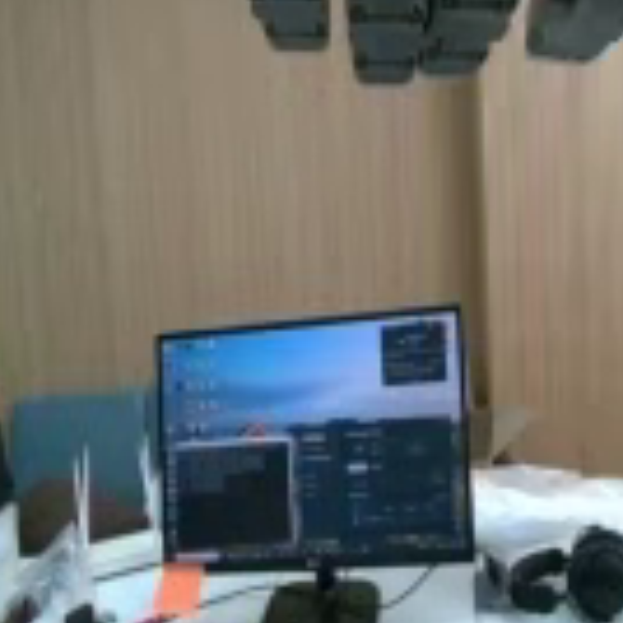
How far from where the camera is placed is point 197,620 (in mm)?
1159

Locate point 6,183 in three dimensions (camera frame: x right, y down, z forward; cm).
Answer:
(-133.2, -42.2, 286.5)

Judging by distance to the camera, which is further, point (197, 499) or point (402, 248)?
point (402, 248)

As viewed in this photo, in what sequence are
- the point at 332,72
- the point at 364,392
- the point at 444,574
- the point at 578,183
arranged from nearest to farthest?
the point at 364,392 → the point at 444,574 → the point at 578,183 → the point at 332,72

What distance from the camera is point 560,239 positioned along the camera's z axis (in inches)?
99.32

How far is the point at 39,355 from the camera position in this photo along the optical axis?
9.481 ft

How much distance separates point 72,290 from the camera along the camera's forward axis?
2.873m

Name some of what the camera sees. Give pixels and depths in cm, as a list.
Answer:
- nearby monitor (318, 444): 110.1 cm

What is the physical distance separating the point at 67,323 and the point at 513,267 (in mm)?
1933

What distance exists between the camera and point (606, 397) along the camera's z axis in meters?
2.556

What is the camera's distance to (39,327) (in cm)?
288.4

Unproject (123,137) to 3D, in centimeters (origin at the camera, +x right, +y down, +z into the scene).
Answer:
(-81.9, -57.3, 283.9)

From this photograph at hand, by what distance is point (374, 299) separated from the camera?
2831mm

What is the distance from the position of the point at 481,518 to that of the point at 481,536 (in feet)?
0.085

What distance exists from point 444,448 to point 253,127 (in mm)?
1983

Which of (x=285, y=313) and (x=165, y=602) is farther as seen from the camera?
(x=285, y=313)

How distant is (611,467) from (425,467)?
6.117 ft

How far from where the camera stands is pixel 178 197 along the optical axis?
284.2 centimetres
